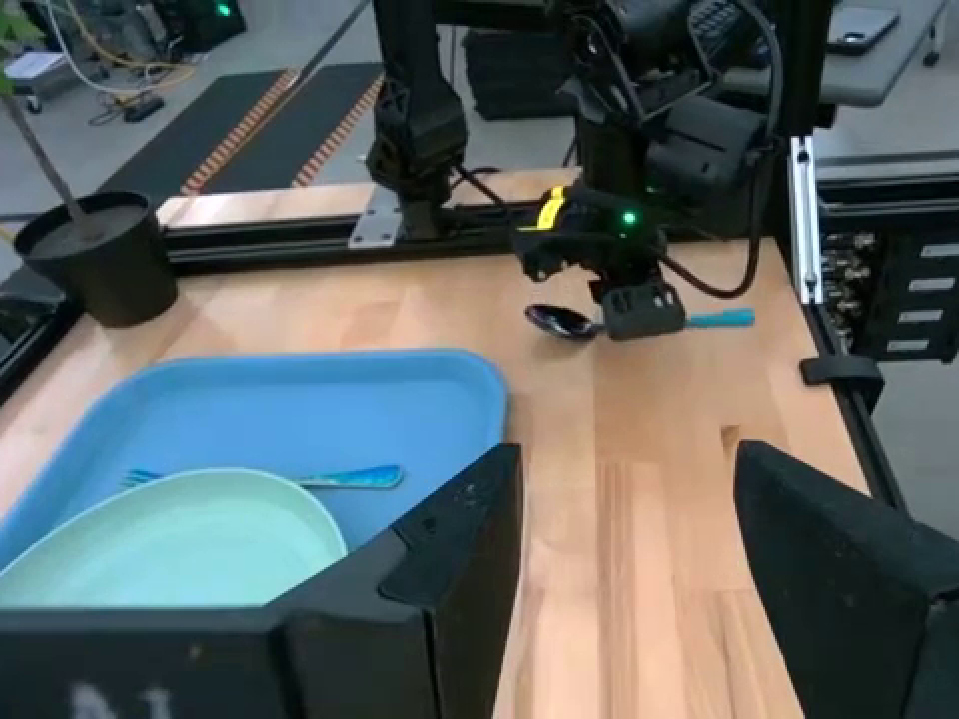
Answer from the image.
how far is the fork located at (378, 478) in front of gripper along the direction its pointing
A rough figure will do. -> Around 32 centimetres forward.
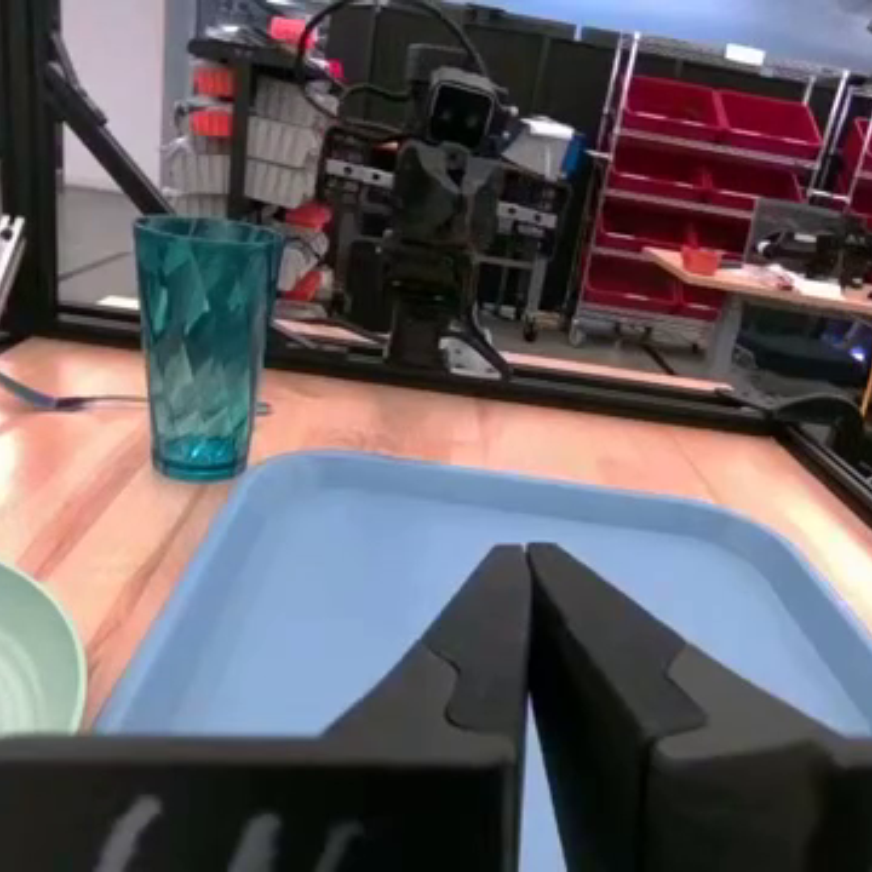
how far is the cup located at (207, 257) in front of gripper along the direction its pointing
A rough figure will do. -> Around 35 centimetres forward.
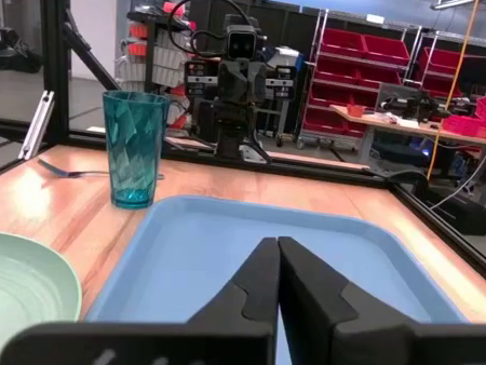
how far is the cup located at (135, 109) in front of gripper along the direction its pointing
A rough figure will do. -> Around 35 centimetres forward.
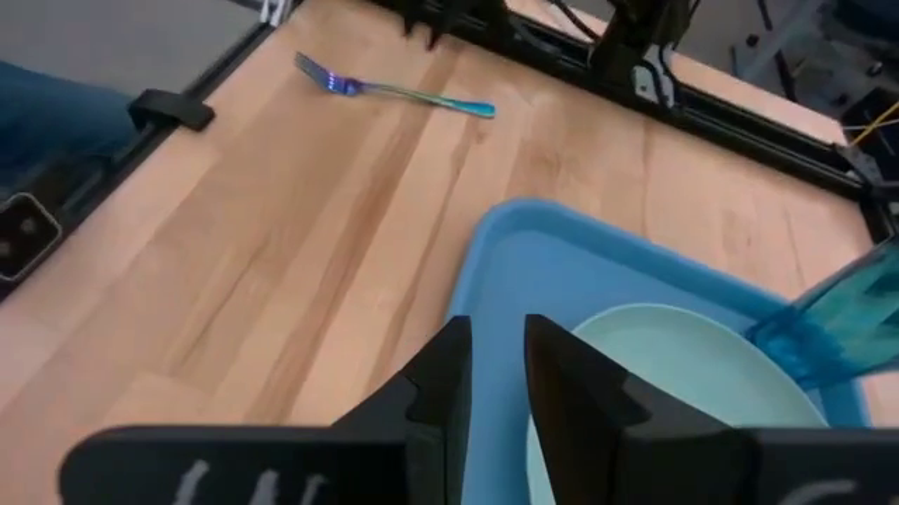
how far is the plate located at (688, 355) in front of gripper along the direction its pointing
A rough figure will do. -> Around 21 centimetres forward.
